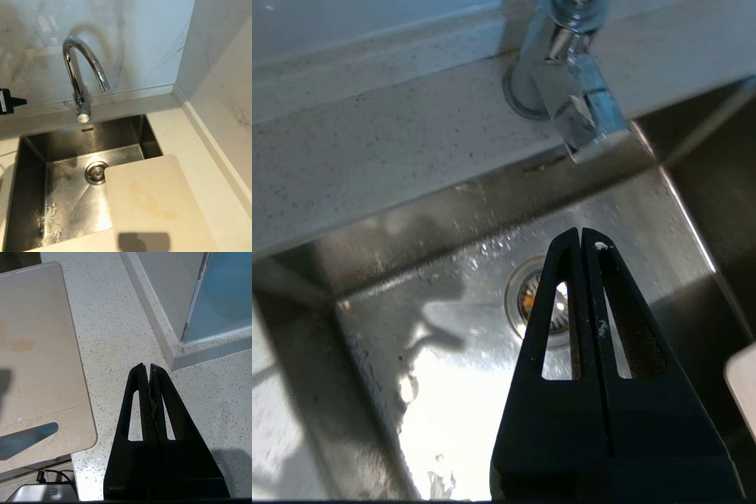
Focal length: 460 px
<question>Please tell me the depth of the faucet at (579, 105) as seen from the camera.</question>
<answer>around 26.2 cm</answer>
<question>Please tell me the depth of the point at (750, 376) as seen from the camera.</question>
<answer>around 32.6 cm</answer>
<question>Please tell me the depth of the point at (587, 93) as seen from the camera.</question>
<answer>around 26.1 cm</answer>
